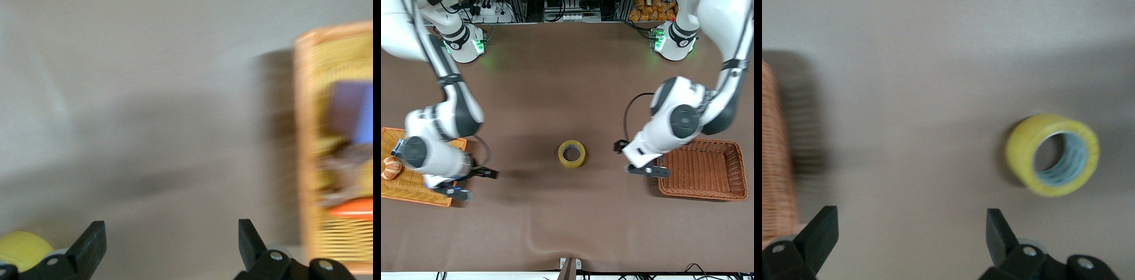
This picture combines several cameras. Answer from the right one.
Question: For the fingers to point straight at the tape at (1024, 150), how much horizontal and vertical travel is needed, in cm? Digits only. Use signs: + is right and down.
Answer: +13.5, -1.6

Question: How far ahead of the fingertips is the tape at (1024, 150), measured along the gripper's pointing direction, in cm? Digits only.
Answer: 16.6

